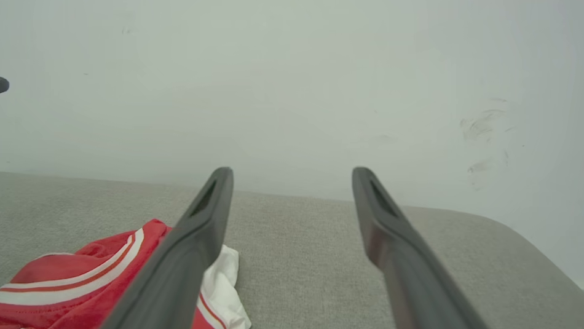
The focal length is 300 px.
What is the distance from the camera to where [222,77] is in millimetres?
613

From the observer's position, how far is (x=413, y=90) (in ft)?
1.968

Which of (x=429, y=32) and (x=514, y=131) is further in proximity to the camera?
(x=514, y=131)

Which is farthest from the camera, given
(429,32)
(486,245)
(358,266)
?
(429,32)

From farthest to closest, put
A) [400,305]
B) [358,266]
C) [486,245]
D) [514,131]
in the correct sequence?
[514,131] → [486,245] → [358,266] → [400,305]

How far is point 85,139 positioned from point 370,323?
71.7 cm

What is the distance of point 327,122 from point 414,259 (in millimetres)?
575

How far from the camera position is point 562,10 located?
0.530 metres

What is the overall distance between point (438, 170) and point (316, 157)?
0.882 feet

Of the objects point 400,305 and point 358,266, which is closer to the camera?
point 400,305

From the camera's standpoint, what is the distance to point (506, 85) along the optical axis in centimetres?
58.7

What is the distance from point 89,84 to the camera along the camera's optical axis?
25.02 inches

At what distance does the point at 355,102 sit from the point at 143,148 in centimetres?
48.5

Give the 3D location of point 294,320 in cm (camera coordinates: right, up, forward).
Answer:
(0.2, -14.1, 27.2)

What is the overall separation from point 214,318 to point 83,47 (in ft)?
2.124

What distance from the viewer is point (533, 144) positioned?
62.7 cm

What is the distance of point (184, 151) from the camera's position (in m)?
0.677

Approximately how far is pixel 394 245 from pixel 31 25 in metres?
0.842

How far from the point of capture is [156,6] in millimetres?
572

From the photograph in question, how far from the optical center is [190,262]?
7.7 centimetres

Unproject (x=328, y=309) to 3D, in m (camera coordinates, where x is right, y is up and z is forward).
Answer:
(0.035, -0.138, 0.287)

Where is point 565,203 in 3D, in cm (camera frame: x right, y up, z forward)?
(63.1, -9.1, 67.4)
